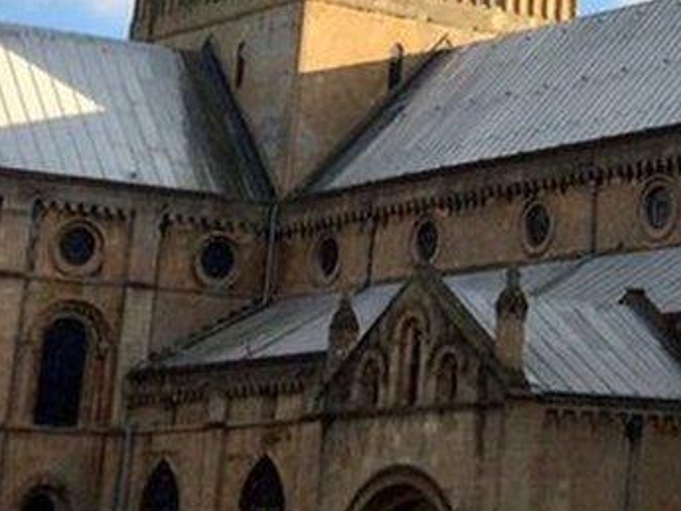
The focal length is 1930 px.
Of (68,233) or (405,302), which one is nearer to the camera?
(405,302)

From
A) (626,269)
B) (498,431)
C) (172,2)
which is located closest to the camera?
(498,431)

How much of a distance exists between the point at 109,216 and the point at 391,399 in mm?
17051

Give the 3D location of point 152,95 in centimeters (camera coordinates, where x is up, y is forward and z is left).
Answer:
(450, 5489, 523)

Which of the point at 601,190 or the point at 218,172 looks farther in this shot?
the point at 218,172

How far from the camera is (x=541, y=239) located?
43.2 metres

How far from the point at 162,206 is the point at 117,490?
747 cm

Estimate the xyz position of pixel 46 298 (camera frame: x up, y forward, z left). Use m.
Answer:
(-1.06, 49.01, 7.25)

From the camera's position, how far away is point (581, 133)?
4316 centimetres

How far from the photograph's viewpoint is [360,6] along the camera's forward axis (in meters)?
54.9

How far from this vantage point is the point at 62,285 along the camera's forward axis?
49240 millimetres

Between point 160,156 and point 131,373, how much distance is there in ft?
21.2

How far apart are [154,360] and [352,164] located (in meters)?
7.29

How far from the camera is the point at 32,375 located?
159 ft

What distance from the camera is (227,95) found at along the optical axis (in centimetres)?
5617

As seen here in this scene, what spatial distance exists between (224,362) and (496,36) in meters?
14.0

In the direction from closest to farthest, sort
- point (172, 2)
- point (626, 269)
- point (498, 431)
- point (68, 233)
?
point (498, 431) → point (626, 269) → point (68, 233) → point (172, 2)

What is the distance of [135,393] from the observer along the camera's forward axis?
4900 cm

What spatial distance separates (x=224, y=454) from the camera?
4467 centimetres

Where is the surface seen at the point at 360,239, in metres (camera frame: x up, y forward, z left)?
(0.40, 48.82, -0.50)

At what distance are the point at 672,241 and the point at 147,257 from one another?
15.9 metres

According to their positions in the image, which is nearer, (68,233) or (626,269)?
(626,269)

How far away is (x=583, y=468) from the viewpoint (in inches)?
1269
